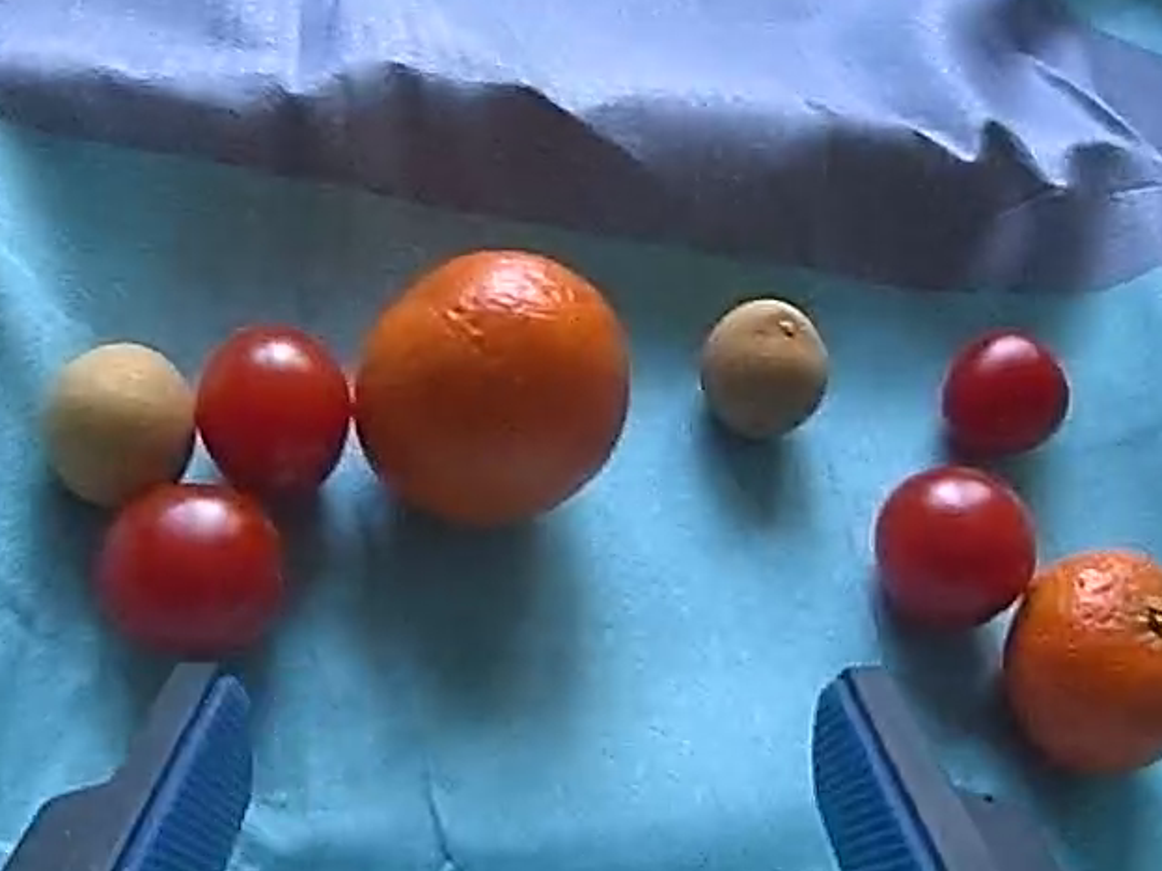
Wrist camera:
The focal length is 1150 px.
If I put my fingers on the left side of the small tan fruit seen at <765, 364>, from the camera's view, are they between the small tan fruit seen at <765, 364> and the orange seen at <497, 372>?

Yes.

If the orange seen at <497, 372> and the tomato seen at <952, 532> got mixed up and traded places, where would the tomato seen at <952, 532> sit relative to the orange seen at <497, 372> afterward, right or left?

Left.

If this image were split down the middle into two tiles, which tile would hold the tomato seen at <952, 532>, left or right?

Right.

